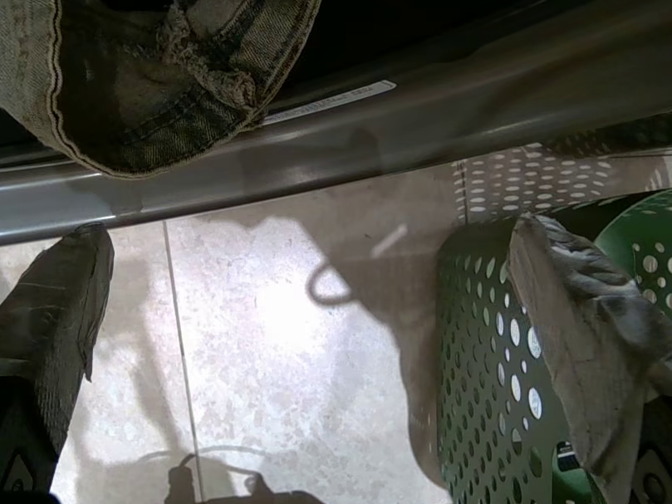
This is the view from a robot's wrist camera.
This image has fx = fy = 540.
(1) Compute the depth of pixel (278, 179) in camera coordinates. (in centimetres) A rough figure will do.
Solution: 28
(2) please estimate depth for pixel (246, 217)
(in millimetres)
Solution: 589
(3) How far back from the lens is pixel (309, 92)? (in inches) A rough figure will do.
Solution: 8
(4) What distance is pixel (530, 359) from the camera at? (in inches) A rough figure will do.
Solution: 15
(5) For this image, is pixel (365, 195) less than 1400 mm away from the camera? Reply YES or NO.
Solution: YES
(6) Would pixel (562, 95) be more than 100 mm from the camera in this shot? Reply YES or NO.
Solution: YES
